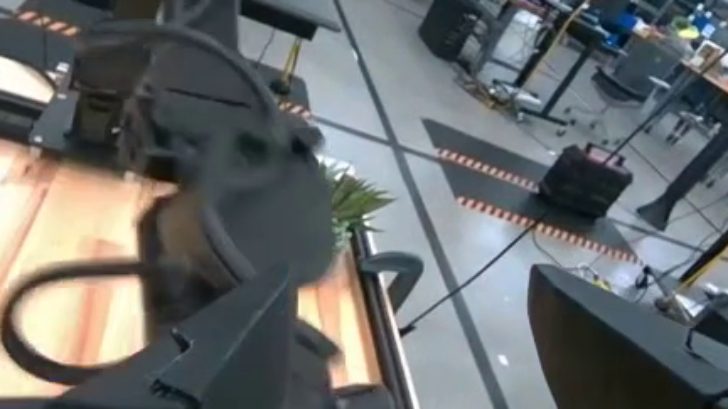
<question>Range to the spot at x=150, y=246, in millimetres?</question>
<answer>Approximately 255 millimetres</answer>
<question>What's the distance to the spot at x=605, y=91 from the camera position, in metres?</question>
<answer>Approximately 5.187 metres</answer>
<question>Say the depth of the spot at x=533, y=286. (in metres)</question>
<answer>Approximately 0.106 metres</answer>
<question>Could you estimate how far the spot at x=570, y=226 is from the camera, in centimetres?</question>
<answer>Approximately 334.3 centimetres</answer>
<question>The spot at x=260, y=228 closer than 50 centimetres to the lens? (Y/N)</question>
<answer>Y</answer>
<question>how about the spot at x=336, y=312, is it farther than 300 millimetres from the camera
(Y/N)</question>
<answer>Y</answer>
